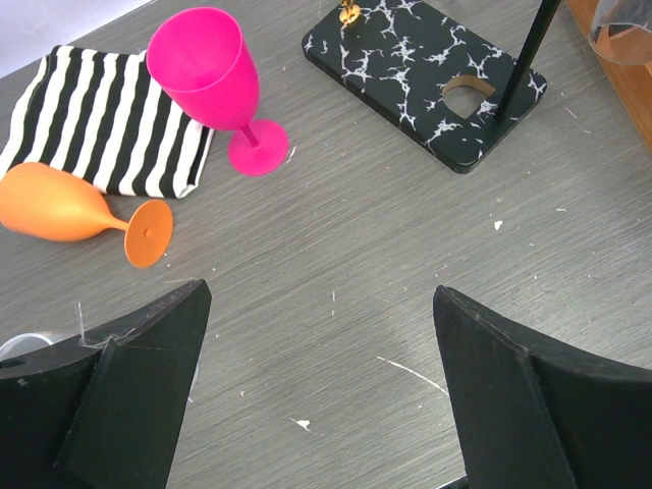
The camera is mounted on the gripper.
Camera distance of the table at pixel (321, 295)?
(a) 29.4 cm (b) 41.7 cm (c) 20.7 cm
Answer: (b)
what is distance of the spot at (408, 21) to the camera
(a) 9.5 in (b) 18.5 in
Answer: (b)
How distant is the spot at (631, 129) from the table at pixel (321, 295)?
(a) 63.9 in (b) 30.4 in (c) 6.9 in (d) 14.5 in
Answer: (d)
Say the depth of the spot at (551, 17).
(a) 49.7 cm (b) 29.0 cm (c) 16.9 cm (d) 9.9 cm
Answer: (b)
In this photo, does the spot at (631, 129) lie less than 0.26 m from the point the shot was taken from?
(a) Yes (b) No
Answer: (b)
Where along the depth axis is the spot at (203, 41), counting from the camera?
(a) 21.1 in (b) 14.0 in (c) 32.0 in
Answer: (b)
